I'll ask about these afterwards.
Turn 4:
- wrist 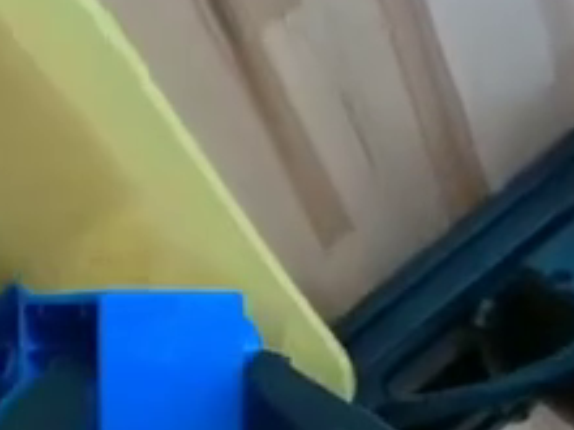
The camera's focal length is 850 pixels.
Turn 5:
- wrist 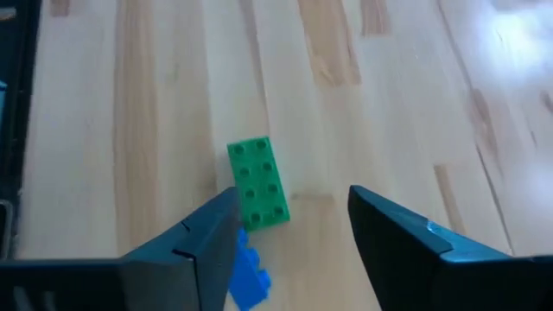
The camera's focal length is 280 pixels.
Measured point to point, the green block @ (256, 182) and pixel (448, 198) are 6.0 inches apart.
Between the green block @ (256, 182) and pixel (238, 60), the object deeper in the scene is pixel (238, 60).
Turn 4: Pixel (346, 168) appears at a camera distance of 9.7 inches.
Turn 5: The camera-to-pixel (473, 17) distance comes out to 10.7 inches.
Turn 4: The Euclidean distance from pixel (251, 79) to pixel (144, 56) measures 1.2 inches.
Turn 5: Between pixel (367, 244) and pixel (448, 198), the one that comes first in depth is pixel (367, 244).
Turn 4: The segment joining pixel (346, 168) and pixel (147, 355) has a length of 6.1 inches.
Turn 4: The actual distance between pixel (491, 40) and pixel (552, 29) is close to 0.8 inches.
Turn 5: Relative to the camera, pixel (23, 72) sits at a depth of 8.7 inches.
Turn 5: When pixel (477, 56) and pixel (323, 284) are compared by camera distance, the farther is pixel (477, 56).
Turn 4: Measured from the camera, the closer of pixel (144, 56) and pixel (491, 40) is pixel (144, 56).
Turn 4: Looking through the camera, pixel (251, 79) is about 8.5 inches away.
